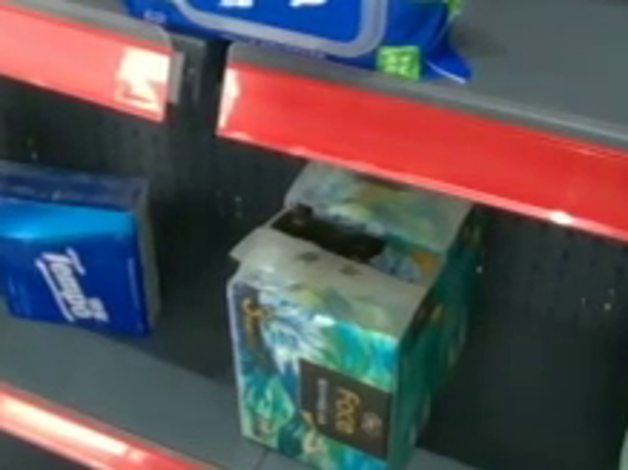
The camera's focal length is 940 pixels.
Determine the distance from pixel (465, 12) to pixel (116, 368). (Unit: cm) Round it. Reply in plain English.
distance from pixel (465, 12) to pixel (116, 368) is roughly 49 cm
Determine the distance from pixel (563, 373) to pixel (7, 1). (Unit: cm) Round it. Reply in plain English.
distance from pixel (563, 373) to pixel (7, 1) is roughly 57 cm
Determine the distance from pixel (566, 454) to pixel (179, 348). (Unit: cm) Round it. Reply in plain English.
distance from pixel (566, 454) to pixel (179, 348) is roughly 36 cm
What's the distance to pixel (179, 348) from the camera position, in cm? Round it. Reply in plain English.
In camera coordinates, pixel (179, 348) has a depth of 88 cm.
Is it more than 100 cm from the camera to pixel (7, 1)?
nope
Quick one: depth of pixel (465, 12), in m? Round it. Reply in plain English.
The camera sees pixel (465, 12) at a depth of 0.54 m.
